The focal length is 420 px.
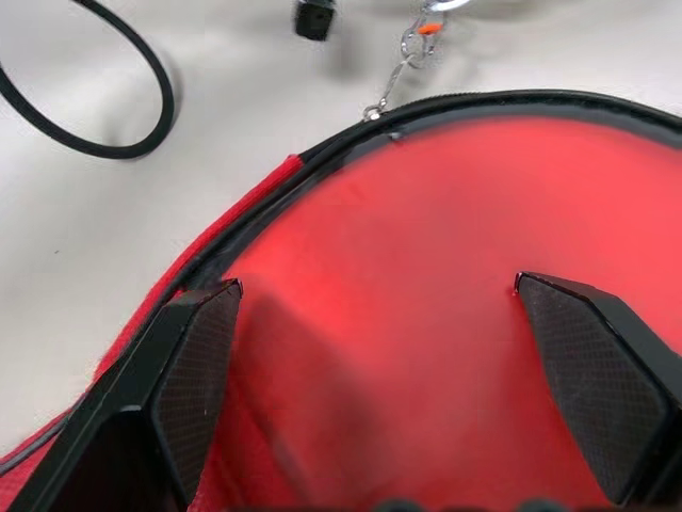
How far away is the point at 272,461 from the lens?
0.088m

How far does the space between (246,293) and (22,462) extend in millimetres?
68

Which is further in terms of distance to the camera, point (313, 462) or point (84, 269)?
point (84, 269)

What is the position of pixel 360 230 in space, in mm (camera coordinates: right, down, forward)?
(7, -7, 115)

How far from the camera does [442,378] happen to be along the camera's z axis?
3.70 inches

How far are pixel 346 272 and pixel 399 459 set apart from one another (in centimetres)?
4.6

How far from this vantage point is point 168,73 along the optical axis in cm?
17.1

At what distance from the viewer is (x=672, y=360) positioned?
2.47 inches

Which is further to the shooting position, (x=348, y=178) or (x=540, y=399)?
(x=348, y=178)

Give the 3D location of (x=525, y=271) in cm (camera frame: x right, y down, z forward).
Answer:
(4.6, 0.4, 10.0)

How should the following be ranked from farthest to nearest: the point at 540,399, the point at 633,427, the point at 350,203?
the point at 350,203 → the point at 540,399 → the point at 633,427

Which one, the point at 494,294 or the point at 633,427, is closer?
the point at 633,427

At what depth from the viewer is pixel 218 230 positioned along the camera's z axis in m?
0.116

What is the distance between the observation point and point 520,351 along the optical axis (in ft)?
0.312

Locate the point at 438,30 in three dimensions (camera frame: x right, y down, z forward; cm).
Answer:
(4.0, -8.8, 16.2)

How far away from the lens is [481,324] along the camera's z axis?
0.329 feet

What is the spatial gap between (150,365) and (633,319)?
0.259 feet

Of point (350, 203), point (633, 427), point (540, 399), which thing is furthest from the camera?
point (350, 203)

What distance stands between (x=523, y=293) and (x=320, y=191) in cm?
6.0

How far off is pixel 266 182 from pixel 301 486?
7.7 cm

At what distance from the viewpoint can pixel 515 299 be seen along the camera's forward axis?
10.2cm

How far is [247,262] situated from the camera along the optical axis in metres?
0.112

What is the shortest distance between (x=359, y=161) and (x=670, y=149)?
0.089 meters
